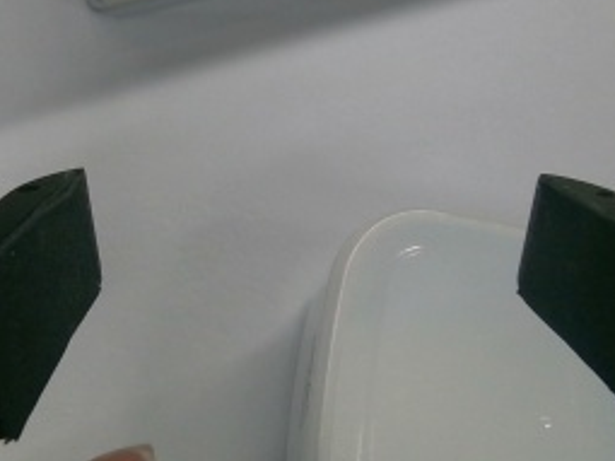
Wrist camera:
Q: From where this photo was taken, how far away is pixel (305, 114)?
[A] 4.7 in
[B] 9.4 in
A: B
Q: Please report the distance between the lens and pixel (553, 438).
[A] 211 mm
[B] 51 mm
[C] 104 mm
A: A
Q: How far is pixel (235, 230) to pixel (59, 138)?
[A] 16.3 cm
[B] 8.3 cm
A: B
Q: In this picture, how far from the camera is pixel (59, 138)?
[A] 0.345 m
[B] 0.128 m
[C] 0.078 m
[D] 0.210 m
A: D
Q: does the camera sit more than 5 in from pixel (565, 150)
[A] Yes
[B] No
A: A
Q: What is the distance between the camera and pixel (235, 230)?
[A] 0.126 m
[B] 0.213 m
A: B
